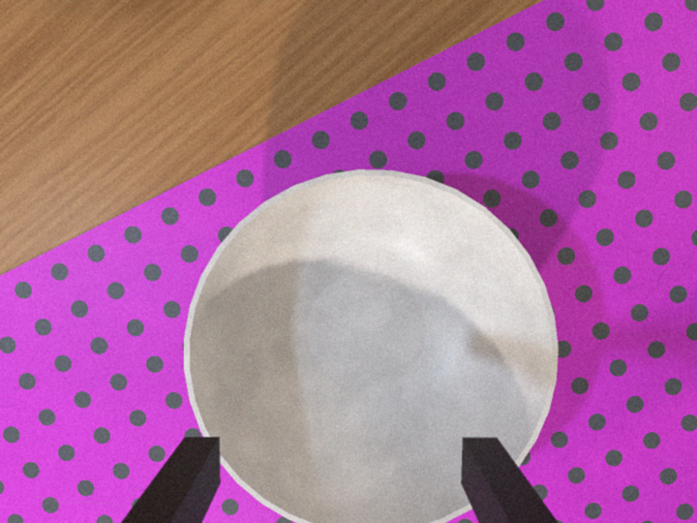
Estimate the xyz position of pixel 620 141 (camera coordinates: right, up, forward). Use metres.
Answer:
(0.181, 0.080, 0.295)

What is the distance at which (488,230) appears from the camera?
0.24 m

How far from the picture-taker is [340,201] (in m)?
0.26

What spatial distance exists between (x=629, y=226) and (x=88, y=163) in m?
0.37

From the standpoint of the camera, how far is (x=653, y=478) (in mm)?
310

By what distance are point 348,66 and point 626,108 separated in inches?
7.36

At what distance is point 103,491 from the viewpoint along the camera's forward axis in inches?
12.37

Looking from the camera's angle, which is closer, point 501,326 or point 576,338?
point 501,326

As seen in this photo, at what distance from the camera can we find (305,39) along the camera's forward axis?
0.29m

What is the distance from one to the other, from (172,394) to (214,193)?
0.14 metres

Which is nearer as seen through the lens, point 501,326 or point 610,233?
point 501,326

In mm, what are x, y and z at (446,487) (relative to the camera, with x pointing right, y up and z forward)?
(57, -131, 257)

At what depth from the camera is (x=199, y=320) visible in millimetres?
242

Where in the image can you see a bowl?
(368, 348)

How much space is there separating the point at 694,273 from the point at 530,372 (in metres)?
0.15

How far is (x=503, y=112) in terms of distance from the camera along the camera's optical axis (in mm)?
295

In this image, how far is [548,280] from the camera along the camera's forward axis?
302mm
